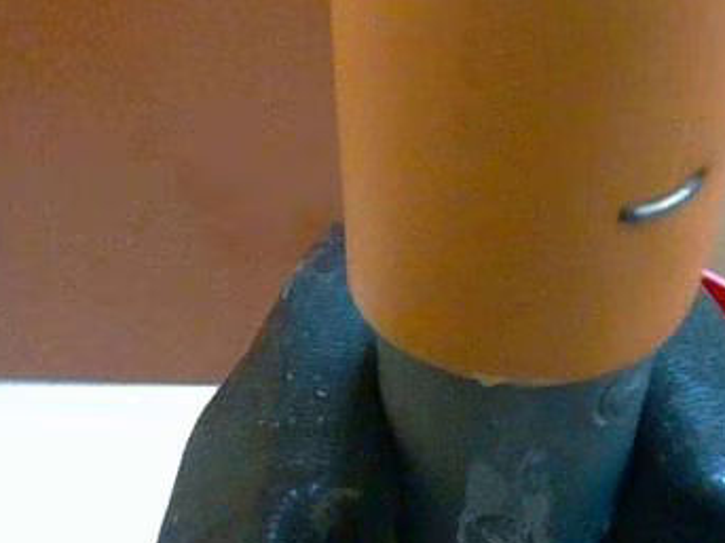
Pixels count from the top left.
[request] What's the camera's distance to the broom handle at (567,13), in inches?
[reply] ~2 inches
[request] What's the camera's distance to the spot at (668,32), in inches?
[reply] ~2 inches
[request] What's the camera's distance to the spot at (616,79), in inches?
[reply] ~2 inches
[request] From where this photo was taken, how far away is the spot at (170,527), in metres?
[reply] ~0.06 metres
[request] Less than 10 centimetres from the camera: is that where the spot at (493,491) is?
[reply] yes
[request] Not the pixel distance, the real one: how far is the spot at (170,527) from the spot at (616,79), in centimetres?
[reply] ~4 centimetres
